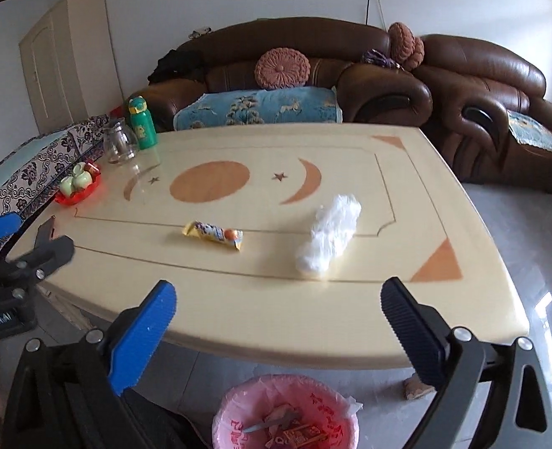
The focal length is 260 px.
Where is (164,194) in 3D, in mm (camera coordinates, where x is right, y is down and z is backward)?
(-279, -72, -601)

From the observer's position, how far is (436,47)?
4.084 feet

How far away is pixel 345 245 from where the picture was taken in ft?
1.293

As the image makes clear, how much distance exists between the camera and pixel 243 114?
4.113 ft

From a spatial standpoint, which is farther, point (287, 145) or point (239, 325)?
point (287, 145)

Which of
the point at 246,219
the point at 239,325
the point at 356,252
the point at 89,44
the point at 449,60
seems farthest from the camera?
the point at 89,44

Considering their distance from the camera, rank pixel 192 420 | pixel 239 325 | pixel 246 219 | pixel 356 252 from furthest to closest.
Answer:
pixel 192 420, pixel 246 219, pixel 356 252, pixel 239 325

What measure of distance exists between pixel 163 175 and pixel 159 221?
21.5 centimetres

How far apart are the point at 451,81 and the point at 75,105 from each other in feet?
10.293

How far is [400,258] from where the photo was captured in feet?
1.268

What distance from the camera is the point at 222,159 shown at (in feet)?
2.312

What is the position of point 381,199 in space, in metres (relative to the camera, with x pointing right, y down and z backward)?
(0.220, -0.052, -0.507)

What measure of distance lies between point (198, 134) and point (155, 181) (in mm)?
327

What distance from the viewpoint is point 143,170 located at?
72.1cm

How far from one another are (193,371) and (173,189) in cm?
56.0

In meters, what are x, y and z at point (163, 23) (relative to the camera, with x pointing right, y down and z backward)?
(-1.044, -1.797, -1.642)

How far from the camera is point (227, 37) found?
151.7cm

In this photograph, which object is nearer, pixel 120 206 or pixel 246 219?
pixel 246 219

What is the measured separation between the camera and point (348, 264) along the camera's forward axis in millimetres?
393

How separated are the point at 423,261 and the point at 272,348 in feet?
0.898

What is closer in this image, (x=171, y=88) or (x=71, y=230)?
(x=71, y=230)

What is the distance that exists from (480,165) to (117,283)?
68.21 inches

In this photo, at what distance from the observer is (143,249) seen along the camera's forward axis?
461 millimetres
